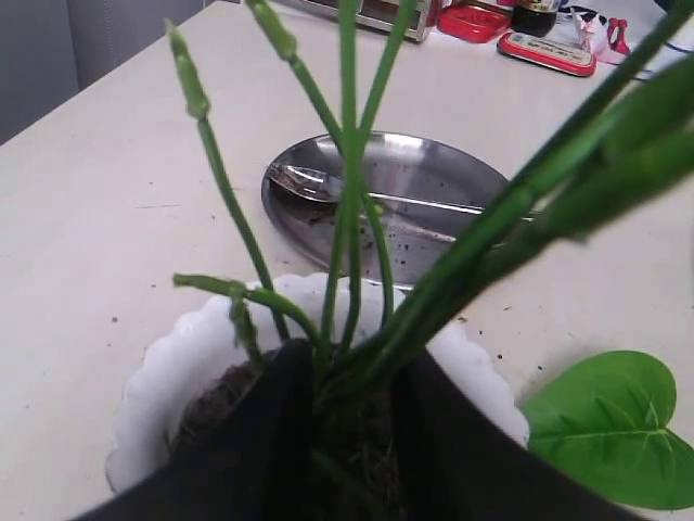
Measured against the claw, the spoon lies left.
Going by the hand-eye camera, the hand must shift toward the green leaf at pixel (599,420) down.
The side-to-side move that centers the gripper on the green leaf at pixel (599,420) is 123 millimeters to the right.
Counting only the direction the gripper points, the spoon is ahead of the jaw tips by 273 millimeters.
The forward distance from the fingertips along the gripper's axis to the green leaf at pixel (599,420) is 115 millimeters.
